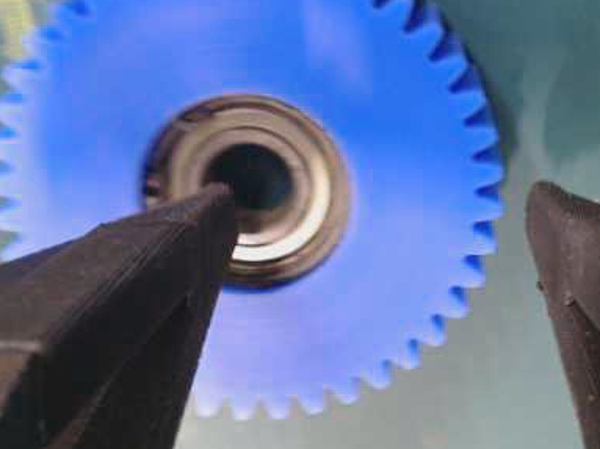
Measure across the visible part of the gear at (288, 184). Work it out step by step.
True size ≈ 8.2 cm
Edge pixels: (59, 5), (456, 316)
Size in pixels = √((456 − 59)² + (316 − 5)²) = 504 px
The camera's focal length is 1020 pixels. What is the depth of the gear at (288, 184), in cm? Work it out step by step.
Distance from the camera = focal length × true size / size in pixels = 1020 × 8.2 / 504 = 16.6 cm
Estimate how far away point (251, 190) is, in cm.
17.9
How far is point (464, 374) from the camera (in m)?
0.197
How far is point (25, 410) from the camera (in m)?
0.085
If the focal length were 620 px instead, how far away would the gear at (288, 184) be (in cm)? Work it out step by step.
Distance from the camera = focal length × true size / size in pixels = 620 × 8.2 / 504 = 10.1 cm
